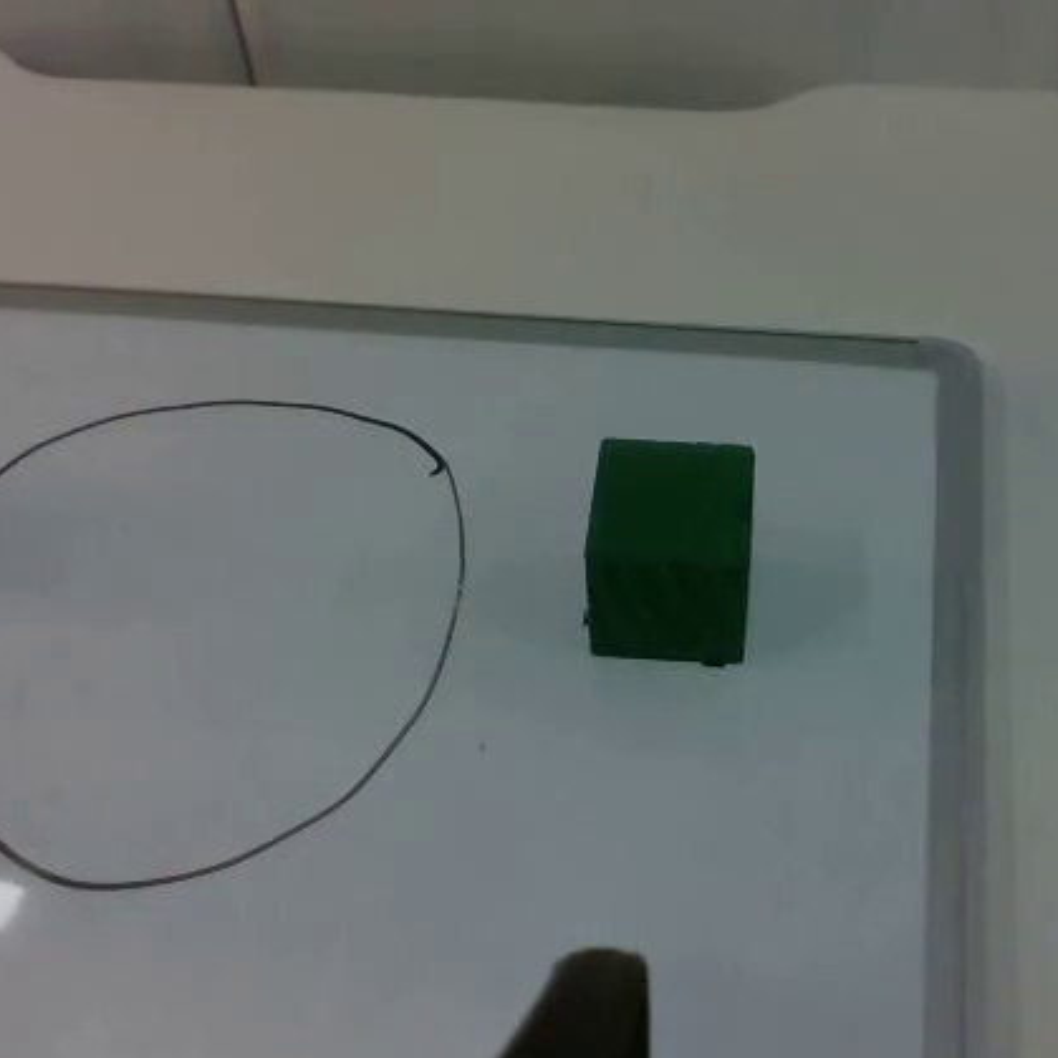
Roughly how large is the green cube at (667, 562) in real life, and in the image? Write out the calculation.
True size ≈ 6.8 cm
Edges: (662, 660), (674, 443)
Apparent size = √((674 - 662)² + (660 - 443)²) = 217 px
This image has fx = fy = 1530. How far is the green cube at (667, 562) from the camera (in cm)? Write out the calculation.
Depth = focal length · true size / apparent size = 1530 · 6.8 / 217 = 47.9 cm
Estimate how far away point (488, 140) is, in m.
0.698
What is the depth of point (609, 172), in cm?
68.0
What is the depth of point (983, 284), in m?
0.625
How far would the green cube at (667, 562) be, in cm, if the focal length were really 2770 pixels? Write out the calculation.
Depth = focal length · true size / apparent size = 2770 · 6.8 / 217 = 86.8 cm
